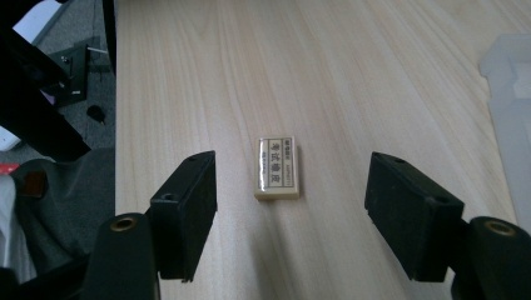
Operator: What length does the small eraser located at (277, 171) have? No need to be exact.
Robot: Approximately 3 centimeters.
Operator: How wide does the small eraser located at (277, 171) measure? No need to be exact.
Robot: Approximately 2 centimeters.
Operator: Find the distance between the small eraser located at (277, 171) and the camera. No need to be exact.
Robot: Approximately 14 centimeters.
